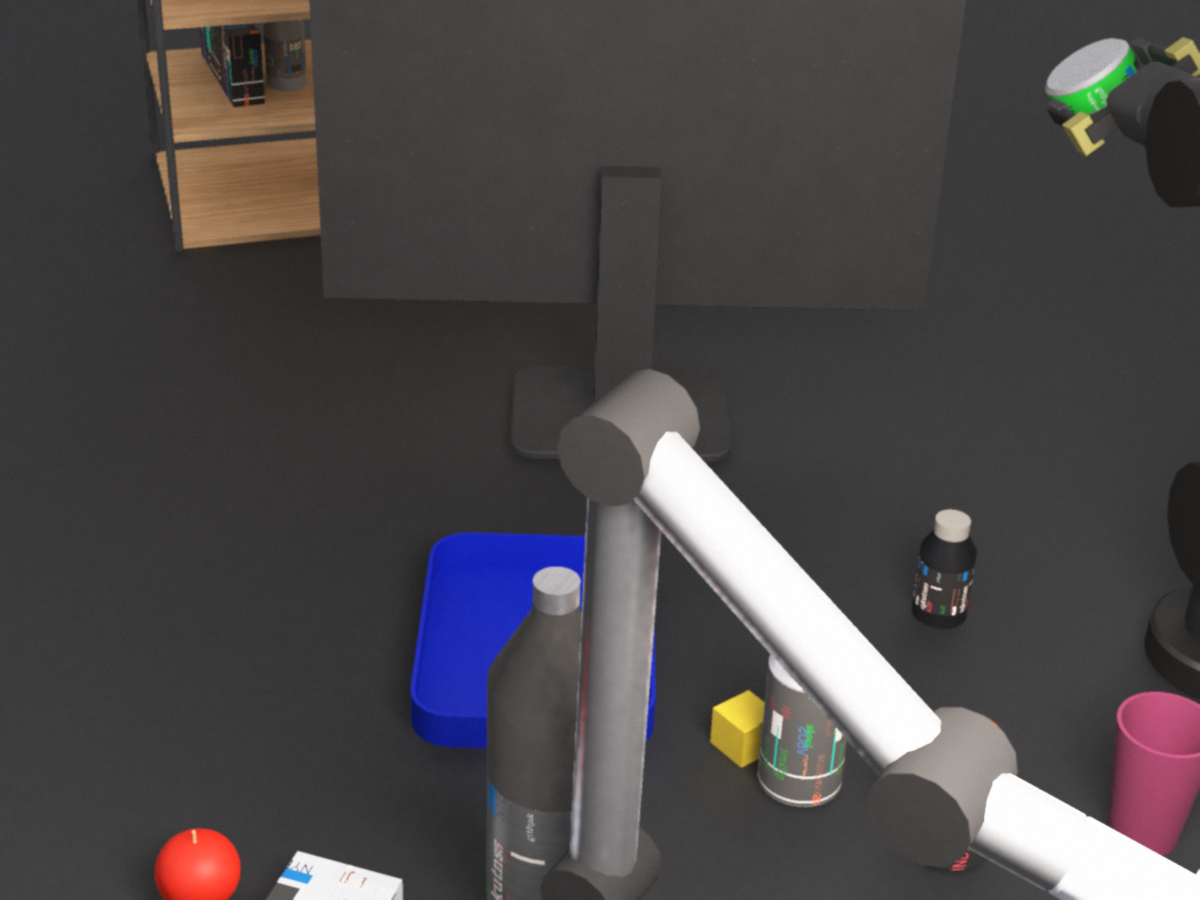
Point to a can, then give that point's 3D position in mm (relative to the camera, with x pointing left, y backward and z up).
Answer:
(1092, 75), at (-454, -1824, 345)

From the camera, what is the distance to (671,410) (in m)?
1.087

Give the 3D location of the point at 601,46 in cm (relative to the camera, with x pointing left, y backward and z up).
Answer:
(-0.1, -180.1, 36.7)

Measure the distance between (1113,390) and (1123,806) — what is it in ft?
2.320

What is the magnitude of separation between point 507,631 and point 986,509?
1.634 feet

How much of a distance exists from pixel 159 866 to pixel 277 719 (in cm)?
22.1

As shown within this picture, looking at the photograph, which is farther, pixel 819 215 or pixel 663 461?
pixel 819 215

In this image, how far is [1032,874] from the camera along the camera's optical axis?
98.5cm

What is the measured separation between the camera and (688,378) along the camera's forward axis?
2069 millimetres

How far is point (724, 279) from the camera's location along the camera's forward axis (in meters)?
1.931

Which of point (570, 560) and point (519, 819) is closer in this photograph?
point (519, 819)

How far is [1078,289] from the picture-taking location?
228.8 cm

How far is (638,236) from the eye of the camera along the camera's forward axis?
1875 millimetres

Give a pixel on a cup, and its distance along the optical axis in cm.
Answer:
(1152, 776), 145.3 cm

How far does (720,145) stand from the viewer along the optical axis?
185.5cm

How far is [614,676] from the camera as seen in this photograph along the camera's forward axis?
116.4 centimetres

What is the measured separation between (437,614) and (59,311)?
27.45 inches

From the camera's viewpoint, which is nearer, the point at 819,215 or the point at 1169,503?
the point at 1169,503

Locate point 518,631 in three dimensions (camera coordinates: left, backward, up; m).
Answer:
(0.052, -1.274, -0.117)
